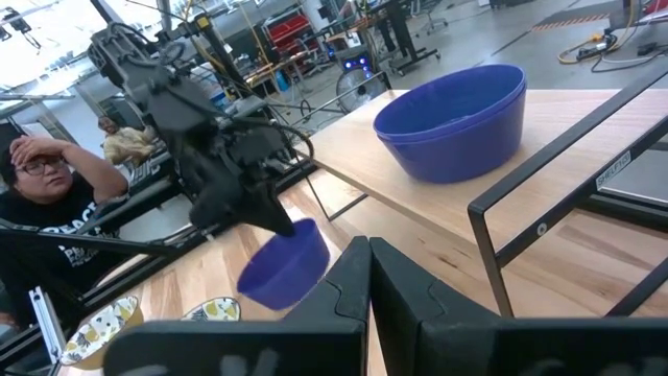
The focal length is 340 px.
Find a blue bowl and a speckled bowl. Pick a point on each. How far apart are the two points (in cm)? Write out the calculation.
Blue bowl: at (449, 126), depth ~ 22.2 cm
Speckled bowl: at (115, 320), depth ~ 56.7 cm
Gap across the image ~ 51.8 cm
Depth gap = 56.7 - 22.2 = 34.5 cm
Distance = sqrt(gap across the image**2 + depth gap**2) = sqrt(51.8**2 + 34.5**2) = 62.2 cm
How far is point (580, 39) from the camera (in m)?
3.30
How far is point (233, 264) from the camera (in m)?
0.63
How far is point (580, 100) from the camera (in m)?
0.28
